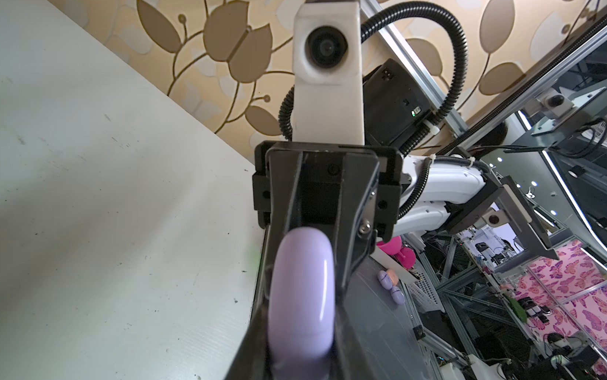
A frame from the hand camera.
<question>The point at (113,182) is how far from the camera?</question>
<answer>0.324 m</answer>
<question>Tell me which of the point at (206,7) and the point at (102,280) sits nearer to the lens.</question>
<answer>the point at (102,280)</answer>
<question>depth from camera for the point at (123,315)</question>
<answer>0.252 m</answer>
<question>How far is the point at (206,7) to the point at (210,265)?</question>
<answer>0.489 m</answer>
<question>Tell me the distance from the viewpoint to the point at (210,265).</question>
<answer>0.357 m</answer>
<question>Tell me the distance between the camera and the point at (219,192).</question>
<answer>0.462 m</answer>
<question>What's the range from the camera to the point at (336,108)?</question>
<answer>0.157 m</answer>
